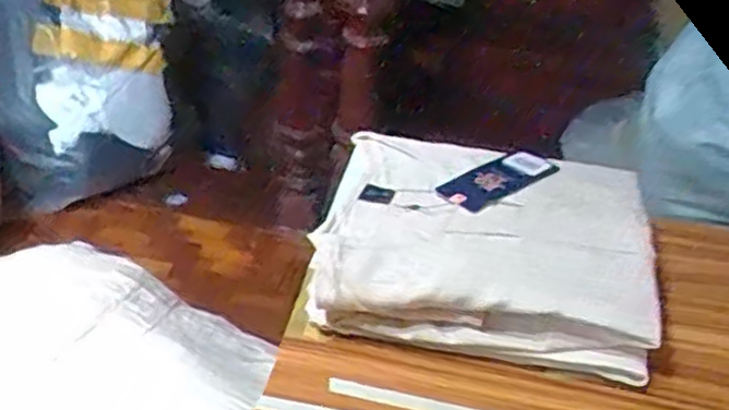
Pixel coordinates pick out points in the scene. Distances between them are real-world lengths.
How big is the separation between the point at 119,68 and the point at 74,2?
0.645 feet

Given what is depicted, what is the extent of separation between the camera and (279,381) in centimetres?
55.4

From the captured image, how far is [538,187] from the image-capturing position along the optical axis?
25.77 inches

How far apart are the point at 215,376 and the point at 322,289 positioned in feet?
1.079

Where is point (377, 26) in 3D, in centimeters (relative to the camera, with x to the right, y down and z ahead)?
(2.3, -32.9, 142.8)

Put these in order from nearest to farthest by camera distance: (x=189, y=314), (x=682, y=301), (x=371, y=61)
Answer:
(x=682, y=301)
(x=189, y=314)
(x=371, y=61)

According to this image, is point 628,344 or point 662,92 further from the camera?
point 662,92

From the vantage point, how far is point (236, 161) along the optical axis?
7.047 feet

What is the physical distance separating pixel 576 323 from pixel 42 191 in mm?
1667

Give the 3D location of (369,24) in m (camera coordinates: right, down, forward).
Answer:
(0.009, -0.337, 1.444)

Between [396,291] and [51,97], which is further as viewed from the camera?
[51,97]

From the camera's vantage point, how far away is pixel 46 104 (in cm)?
177.0

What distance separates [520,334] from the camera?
553mm

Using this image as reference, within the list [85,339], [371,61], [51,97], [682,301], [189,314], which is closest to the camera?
[682,301]

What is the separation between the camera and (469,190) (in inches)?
25.45

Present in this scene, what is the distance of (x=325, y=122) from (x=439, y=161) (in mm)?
1142

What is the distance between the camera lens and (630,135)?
4.653 feet

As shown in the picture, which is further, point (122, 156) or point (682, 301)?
point (122, 156)

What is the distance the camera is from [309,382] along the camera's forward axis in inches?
21.86

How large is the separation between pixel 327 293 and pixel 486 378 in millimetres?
133

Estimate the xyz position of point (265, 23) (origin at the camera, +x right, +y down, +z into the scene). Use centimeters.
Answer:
(-23.5, -43.2, 183.9)

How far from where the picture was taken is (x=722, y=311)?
2.045ft

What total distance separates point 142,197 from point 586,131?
1.150 metres
